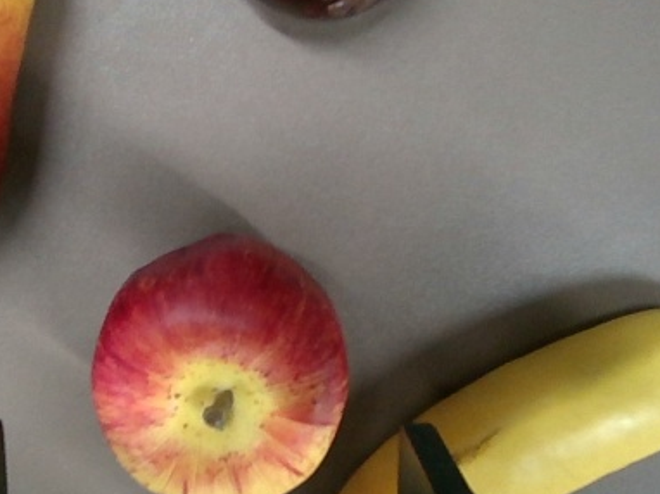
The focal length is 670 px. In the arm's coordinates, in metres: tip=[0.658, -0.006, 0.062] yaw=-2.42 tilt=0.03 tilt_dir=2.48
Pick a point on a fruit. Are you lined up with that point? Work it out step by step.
Fruit: at (222, 375)
Spot straight below the gripper: (203, 450)
Offset right in the image ≈ 0.005 m
Offset up in the image ≈ 0.019 m
Image right, in the arm's axes = (cos(yaw), sin(yaw)) = (cos(-2.42), sin(-2.42)) = (-0.751, -0.661)
Image up, in the arm's axes = (-sin(yaw), cos(yaw)) = (0.661, -0.751)
Move = offset right × image right + offset up × image up = 0.005 × (-0.751, -0.661) + 0.019 × (0.661, -0.751) = (0.009, -0.018) m
Goal = tip + move = (0.658, -0.006) + (0.009, -0.018) = (0.667, -0.024) m
Distance to move = √(0.009² + (-0.018)²) = 0.02012 m
Lined up (within 0.02 m)? 0.02012 ≥ 0.02, so no
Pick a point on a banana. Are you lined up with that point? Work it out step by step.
Banana: at (628, 387)
Spot straight below the gripper: (203, 450)
Offset right in the image ≈ 0.122 m
Offset up in the image ≈ 0.004 m
Image right, in the arm's axes = (cos(yaw), sin(yaw)) = (cos(-2.42), sin(-2.42)) = (-0.751, -0.661)
Image up, in the arm's axes = (-sin(yaw), cos(yaw)) = (0.661, -0.751)
Move = offset right × image right + offset up × image up = 0.122 × (-0.751, -0.661) + 0.004 × (0.661, -0.751) = (-0.089, -0.084) m
Goal = tip + move = (0.658, -0.006) + (-0.089, -0.084) = (0.569, -0.090) m
Distance to move = √((-0.089)² + (-0.084)²) = 0.122 m
Lined up (within 0.02 m)? 0.122 ≥ 0.02, so no
